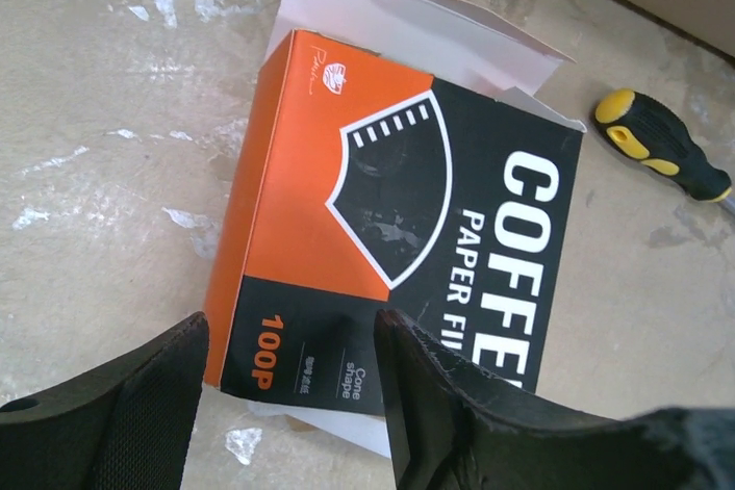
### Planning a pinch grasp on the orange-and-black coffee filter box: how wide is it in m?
0.140

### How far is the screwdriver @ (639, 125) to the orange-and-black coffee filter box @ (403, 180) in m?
0.161

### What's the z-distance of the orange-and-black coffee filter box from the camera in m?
0.168

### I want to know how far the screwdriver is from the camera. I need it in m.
0.237

